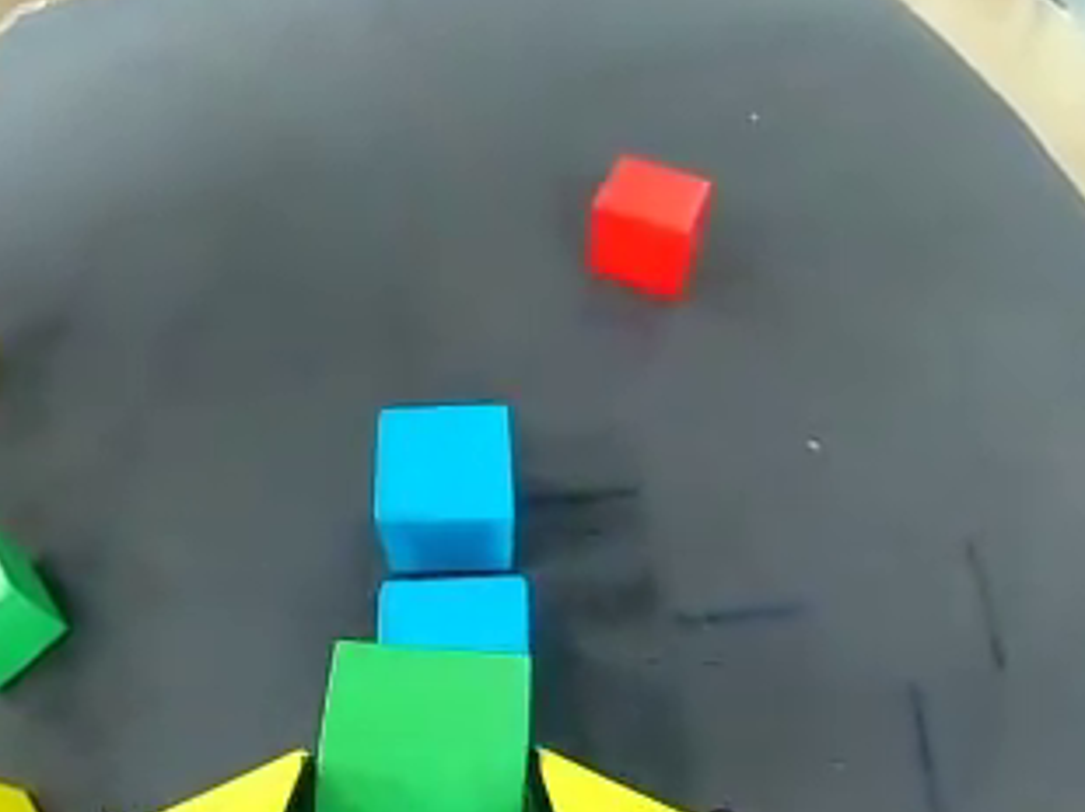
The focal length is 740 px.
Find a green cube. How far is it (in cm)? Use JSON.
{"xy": [428, 747], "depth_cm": 9.9}
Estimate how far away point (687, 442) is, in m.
0.196
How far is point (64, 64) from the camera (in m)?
0.368
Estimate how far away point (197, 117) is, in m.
0.304
